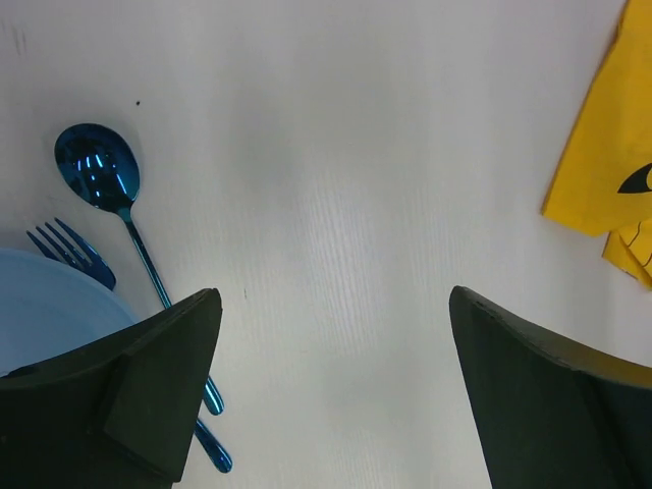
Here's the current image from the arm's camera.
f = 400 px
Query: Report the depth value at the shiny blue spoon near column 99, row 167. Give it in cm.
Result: Maybe 22.5 cm.
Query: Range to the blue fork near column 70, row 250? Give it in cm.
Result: Roughly 23.9 cm from the viewpoint.
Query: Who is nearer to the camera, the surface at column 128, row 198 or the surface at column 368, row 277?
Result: The surface at column 128, row 198, it seems.
